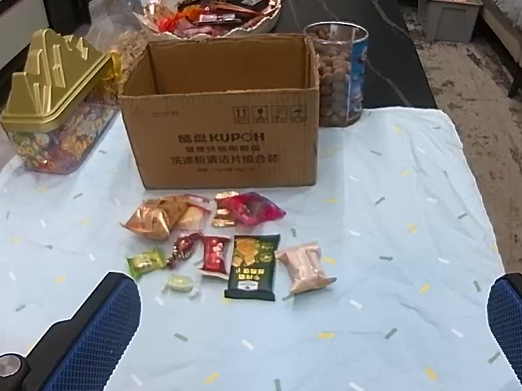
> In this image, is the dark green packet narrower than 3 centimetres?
No.
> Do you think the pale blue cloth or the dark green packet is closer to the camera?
The pale blue cloth.
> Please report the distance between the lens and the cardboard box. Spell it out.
Forty-seven centimetres.
